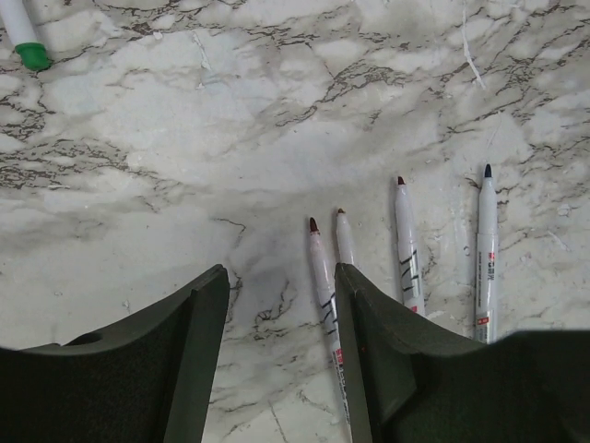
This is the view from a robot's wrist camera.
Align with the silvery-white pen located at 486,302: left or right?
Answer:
right
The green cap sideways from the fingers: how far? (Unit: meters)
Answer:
left by 0.101 meters
